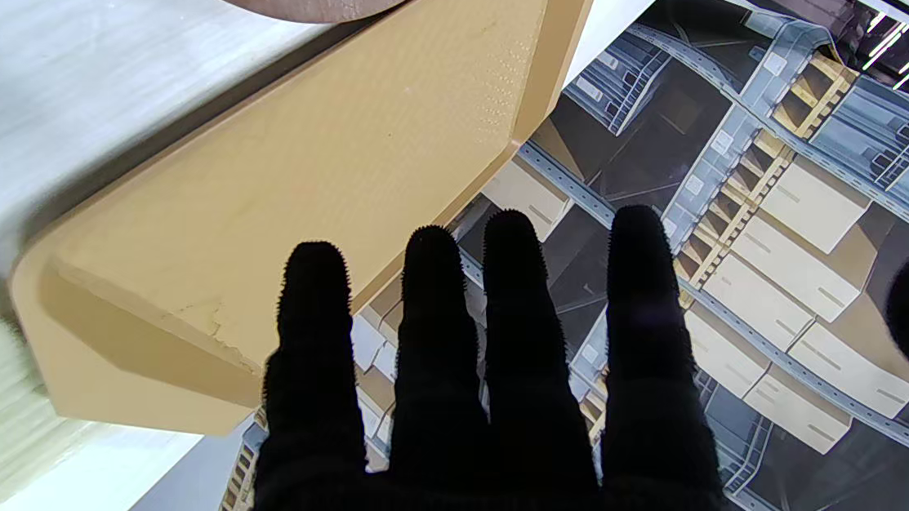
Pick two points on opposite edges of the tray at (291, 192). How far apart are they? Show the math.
Real span ~ 39.8 cm
Opposite edges: (48, 386), (576, 44)
Span in pixels = sqrt((576 - 48)**2 + (386 - 44)**2) = 629 px
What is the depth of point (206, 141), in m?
0.168
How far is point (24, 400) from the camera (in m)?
0.169
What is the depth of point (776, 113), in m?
0.742
